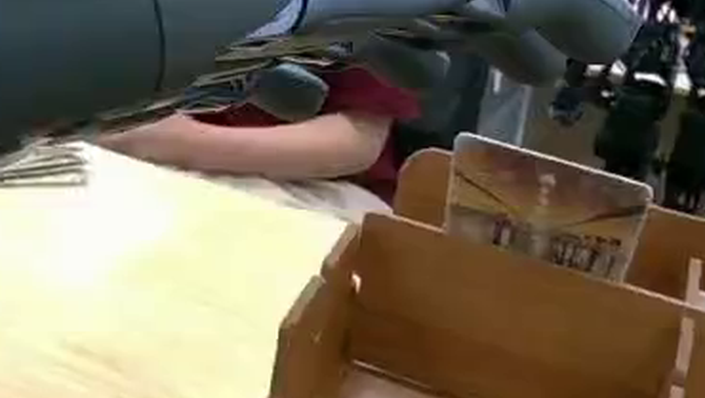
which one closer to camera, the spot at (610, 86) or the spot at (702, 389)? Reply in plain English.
Of the spot at (610, 86) and the spot at (702, 389), the lower depth value goes to the spot at (702, 389).

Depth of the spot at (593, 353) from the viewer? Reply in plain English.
Relative to the camera, the spot at (593, 353) sits at a depth of 234 mm.

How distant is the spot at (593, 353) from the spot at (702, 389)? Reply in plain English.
The estimated distance from the spot at (593, 353) to the spot at (702, 389) is 32 mm.

